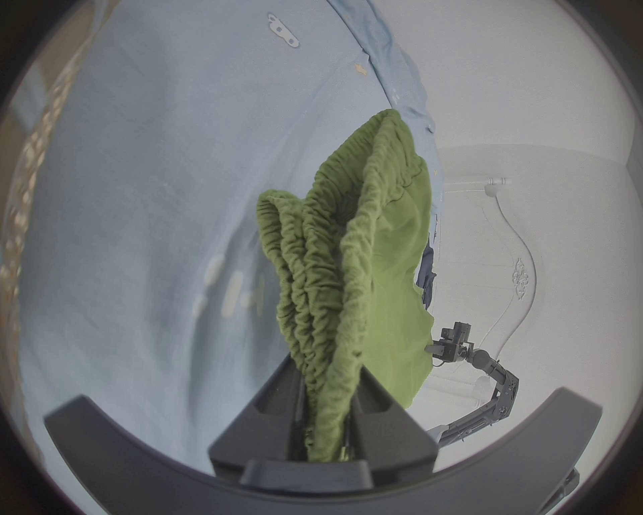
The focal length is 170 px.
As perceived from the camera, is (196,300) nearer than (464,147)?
Yes

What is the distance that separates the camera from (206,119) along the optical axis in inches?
2.81

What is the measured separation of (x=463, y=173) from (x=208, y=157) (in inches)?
67.05

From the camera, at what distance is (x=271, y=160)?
0.110m

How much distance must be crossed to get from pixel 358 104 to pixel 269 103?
181 millimetres

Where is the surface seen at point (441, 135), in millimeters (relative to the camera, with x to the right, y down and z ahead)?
(1083, -1100, 1158)

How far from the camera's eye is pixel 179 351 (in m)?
0.071

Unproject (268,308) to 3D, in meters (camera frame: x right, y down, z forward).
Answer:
(-0.038, 0.036, 0.118)

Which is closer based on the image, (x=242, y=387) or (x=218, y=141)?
(x=218, y=141)

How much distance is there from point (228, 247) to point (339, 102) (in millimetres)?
215

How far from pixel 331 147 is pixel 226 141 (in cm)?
11.3

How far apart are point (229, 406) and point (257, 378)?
0.101 feet

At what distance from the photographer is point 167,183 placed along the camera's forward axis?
0.064 m

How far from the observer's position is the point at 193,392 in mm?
74

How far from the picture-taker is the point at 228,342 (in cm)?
9.5

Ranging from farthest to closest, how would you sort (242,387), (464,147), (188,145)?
(464,147) > (242,387) > (188,145)

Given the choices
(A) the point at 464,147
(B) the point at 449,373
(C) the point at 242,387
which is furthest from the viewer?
(A) the point at 464,147

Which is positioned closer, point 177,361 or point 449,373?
point 177,361

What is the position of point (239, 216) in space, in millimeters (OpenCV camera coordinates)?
(-49, -25, 97)

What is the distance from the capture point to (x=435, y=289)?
0.922 meters

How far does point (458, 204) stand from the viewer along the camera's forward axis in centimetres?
98.8

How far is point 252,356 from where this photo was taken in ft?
0.358

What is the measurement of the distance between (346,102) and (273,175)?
176mm
